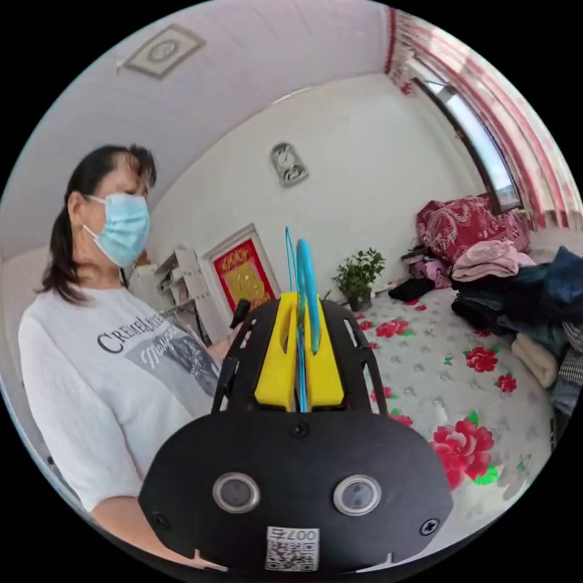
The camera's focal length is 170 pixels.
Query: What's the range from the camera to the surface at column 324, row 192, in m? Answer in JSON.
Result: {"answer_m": 1.339}
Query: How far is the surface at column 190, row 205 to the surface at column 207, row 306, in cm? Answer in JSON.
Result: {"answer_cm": 130.8}
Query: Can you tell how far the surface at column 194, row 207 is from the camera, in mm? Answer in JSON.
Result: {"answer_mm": 1747}
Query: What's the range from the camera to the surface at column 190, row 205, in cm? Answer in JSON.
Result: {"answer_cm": 174.7}
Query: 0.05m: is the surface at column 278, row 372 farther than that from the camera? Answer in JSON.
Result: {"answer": true}
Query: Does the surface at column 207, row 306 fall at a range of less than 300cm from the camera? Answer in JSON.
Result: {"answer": true}
